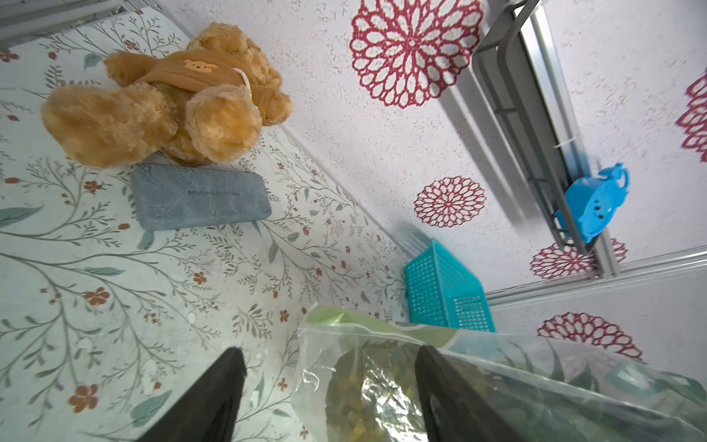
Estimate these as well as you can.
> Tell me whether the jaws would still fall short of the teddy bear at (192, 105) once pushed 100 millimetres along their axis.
yes
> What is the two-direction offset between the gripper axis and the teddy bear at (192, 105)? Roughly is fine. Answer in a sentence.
In the plane at right angles to the fingers, the tool must move to align with the teddy bear at (192, 105) by 123 millimetres left and 74 millimetres up.
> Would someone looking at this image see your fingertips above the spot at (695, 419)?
Yes.
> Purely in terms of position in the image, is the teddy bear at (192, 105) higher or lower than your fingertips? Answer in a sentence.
The teddy bear at (192, 105) is higher in the image.
